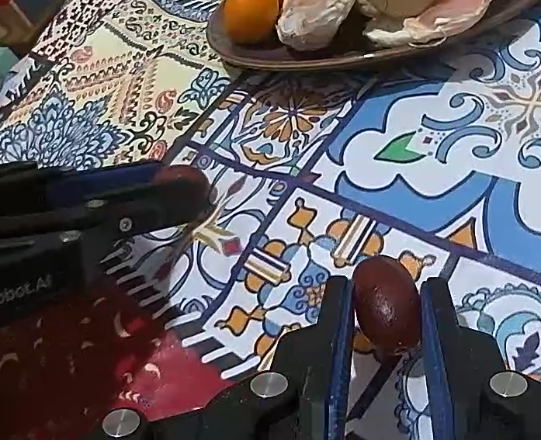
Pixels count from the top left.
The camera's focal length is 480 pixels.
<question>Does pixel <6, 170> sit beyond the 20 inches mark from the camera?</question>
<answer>no</answer>
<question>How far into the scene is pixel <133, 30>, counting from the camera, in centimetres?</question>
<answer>It's about 31.4 centimetres away.</answer>
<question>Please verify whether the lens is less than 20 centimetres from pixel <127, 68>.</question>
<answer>no</answer>
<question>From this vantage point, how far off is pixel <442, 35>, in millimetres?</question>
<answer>The depth is 158 millimetres.</answer>
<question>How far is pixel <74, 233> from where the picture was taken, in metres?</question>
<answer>Approximately 0.136 metres.</answer>
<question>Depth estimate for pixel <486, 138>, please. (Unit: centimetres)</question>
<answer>Estimated at 15.7 centimetres.</answer>
